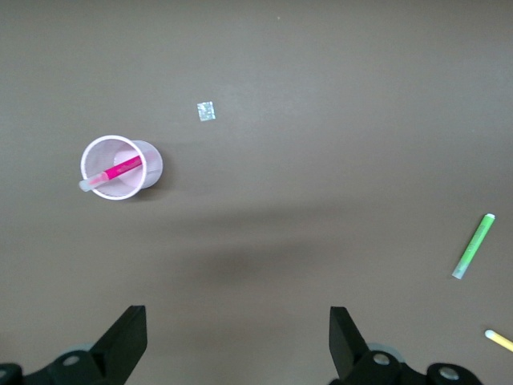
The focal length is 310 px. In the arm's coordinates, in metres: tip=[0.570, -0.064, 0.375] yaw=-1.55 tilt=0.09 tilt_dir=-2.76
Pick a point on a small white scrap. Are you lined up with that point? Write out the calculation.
Small white scrap: pixel (205, 108)
Going straight down, the gripper lands at: (246, 195)
Error right in the image ≈ -0.064 m
Error up in the image ≈ 0.147 m
Image right, in the arm's axes = (cos(yaw), sin(yaw)) = (cos(-1.55), sin(-1.55)) = (0.021, -1.000)
Image up, in the arm's axes = (-sin(yaw), cos(yaw)) = (1.000, 0.021)
Move = error right * image right + error up * image up = -0.064 * (0.021, -1.000) + 0.147 * (1.000, 0.021) = (0.146, 0.067) m
Goal = tip + move = (0.570, -0.064) + (0.146, 0.067) = (0.716, 0.003) m
Distance to move = sqrt(0.146^2 + 0.067^2) = 0.161 m
Lined up (within 0.02 m)? 0.161 >= 0.02, so no
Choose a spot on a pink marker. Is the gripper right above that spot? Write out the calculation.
Pink marker: pixel (129, 164)
Going straight down, the gripper lands at: (246, 195)
Error right in the image ≈ -0.174 m
Error up in the image ≈ 0.061 m
Image right, in the arm's axes = (cos(yaw), sin(yaw)) = (cos(-1.55), sin(-1.55)) = (0.021, -1.000)
Image up, in the arm's axes = (-sin(yaw), cos(yaw)) = (1.000, 0.021)
Move = error right * image right + error up * image up = -0.174 * (0.021, -1.000) + 0.061 * (1.000, 0.021) = (0.057, 0.175) m
Goal = tip + move = (0.570, -0.064) + (0.057, 0.175) = (0.627, 0.111) m
Distance to move = sqrt(0.057^2 + 0.175^2) = 0.184 m
Lined up (within 0.02 m)? 0.184 >= 0.02, so no
